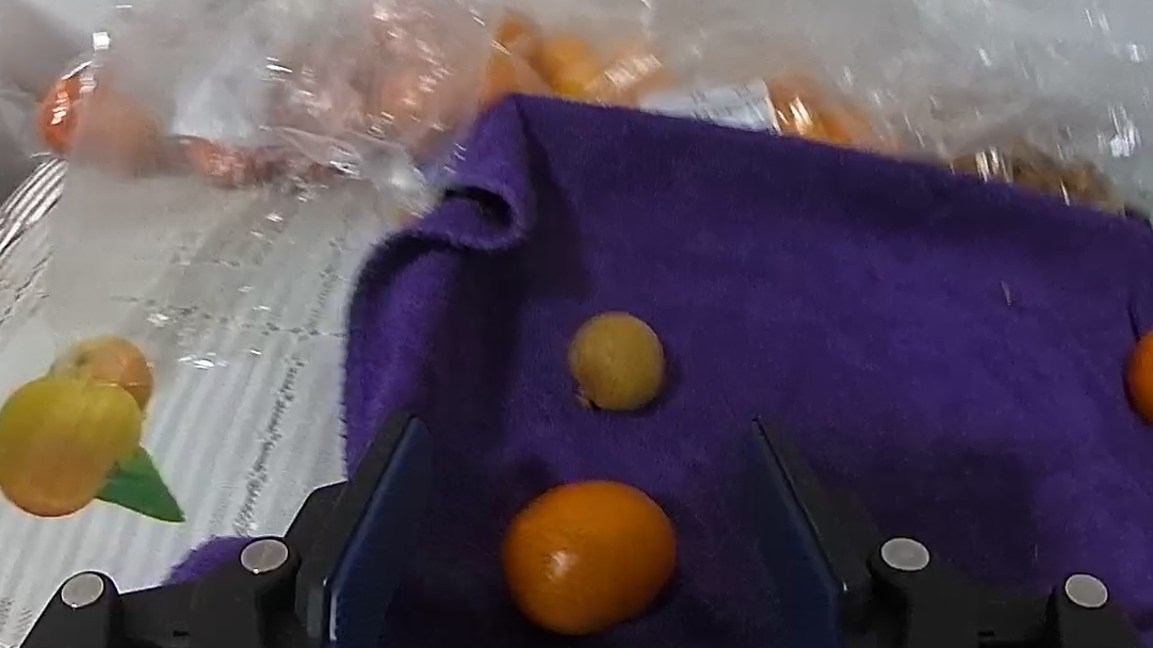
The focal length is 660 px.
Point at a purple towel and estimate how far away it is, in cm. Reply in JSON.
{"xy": [862, 288], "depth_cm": 22.9}
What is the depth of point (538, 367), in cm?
18.2
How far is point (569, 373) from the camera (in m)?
0.182
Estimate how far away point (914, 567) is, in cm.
7.0
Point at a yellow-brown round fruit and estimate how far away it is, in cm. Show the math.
Position in the image: (619, 359)
Edges: (616, 312), (616, 411)
Size in pixels = 411 - 312 = 99 px
Actual size: about 2.6 cm
Distance = focal length * actual size / size in pixels = 660 * 2.6 / 99 = 17.3 cm
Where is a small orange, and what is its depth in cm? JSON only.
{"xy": [590, 556], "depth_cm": 11.6}
